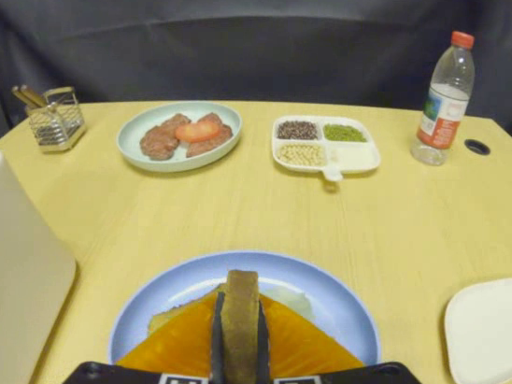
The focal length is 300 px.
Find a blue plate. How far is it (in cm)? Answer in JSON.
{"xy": [191, 278], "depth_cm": 24.6}
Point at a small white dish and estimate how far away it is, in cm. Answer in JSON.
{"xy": [194, 108], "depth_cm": 56.4}
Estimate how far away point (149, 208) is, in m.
0.350
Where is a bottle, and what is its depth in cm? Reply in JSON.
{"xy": [452, 80], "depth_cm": 33.6}
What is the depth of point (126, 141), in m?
0.470
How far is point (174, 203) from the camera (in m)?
0.361
